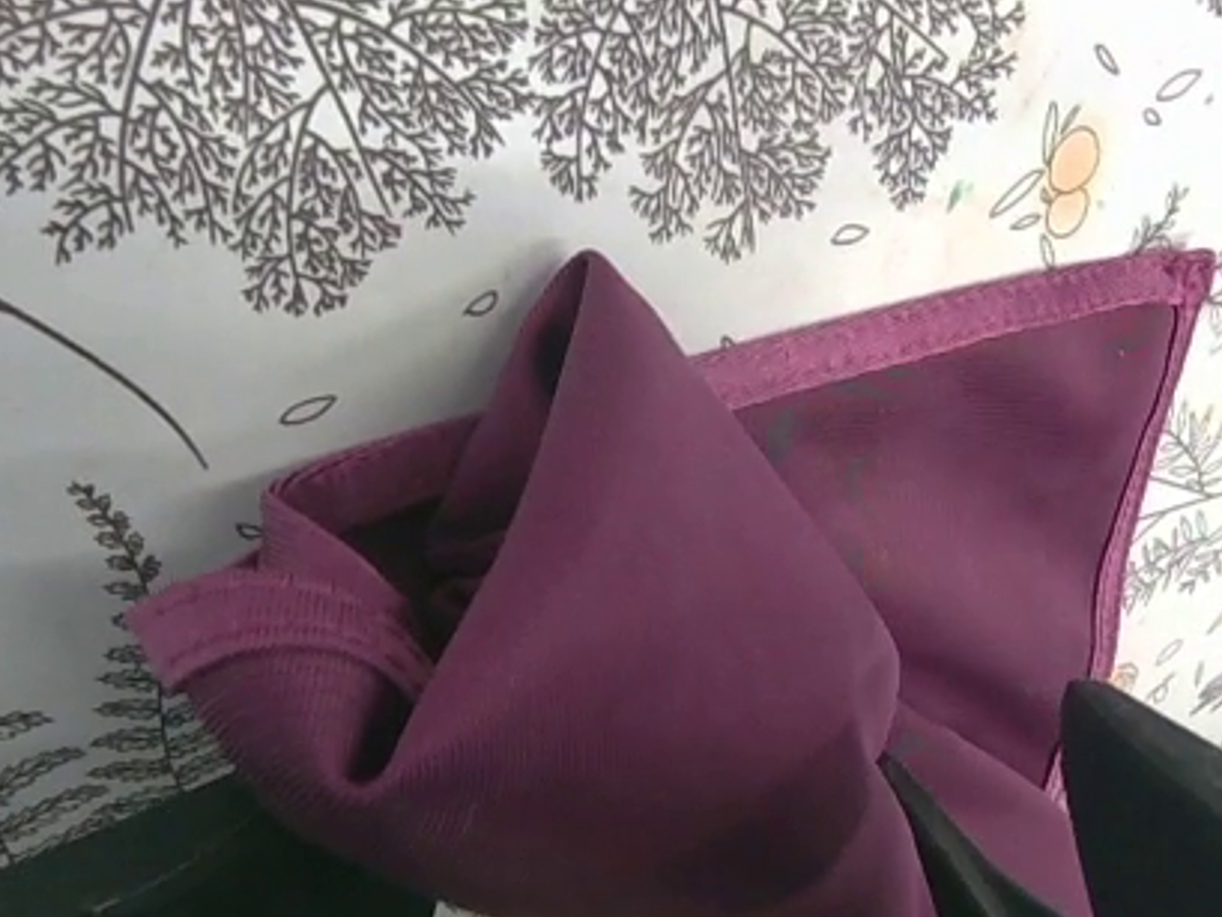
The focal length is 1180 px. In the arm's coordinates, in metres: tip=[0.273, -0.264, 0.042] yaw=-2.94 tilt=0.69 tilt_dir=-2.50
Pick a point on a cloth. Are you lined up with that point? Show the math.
Cloth: at (575, 655)
Going straight down, the gripper lands at: (757, 701)
Offset right in the image ≈ -0.030 m
Offset up in the image ≈ 0.030 m
Image right, in the arm's axes = (cos(yaw), sin(yaw)) = (cos(-2.94), sin(-2.94)) = (-0.980, -0.200)
Image up, in the arm's axes = (-sin(yaw), cos(yaw)) = (0.200, -0.980)
Move = offset right × image right + offset up × image up = -0.030 × (-0.980, -0.200) + 0.030 × (0.200, -0.980) = (0.035, -0.023) m
New position = tip + move = (0.273, -0.264) + (0.035, -0.023) = (0.308, -0.287) m
Distance to move = √(0.035² + (-0.023)²) = 0.042 m
Lined up (within 0.02 m)? 0.042 ≥ 0.02, so no
